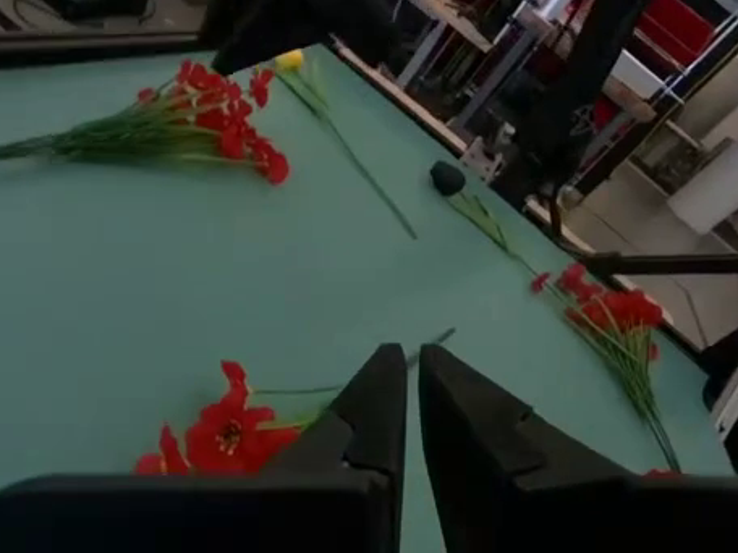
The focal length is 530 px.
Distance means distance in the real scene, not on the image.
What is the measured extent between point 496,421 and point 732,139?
5631mm

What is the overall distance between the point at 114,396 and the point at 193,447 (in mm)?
45

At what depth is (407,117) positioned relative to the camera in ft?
2.483

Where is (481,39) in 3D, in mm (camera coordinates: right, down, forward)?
(537, -1133, 2504)

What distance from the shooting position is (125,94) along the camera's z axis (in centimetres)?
42.3

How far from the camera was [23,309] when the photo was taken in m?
0.252

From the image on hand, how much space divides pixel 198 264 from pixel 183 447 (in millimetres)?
129

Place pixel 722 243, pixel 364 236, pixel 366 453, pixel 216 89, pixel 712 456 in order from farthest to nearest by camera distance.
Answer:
pixel 722 243, pixel 712 456, pixel 364 236, pixel 216 89, pixel 366 453

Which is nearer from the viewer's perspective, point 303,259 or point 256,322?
point 256,322

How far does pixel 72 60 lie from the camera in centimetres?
41.0

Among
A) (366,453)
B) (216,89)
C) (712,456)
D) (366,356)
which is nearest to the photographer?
(366,453)

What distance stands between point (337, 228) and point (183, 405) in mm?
234

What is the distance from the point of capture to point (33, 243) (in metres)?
0.280

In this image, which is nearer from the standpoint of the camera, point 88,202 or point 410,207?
point 88,202

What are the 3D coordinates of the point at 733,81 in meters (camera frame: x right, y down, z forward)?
(3.074, -1.643, 4.396)

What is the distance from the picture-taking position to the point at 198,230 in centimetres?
36.2

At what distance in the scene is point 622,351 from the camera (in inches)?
23.29

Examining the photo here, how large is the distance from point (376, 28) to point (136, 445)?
0.249 m

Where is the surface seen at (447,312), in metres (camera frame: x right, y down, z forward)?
(0.070, 0.033, 0.471)

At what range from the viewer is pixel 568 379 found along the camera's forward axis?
1.679 feet

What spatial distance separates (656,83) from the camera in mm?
2370

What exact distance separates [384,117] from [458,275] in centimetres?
28.7

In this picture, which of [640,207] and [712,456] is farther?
[640,207]
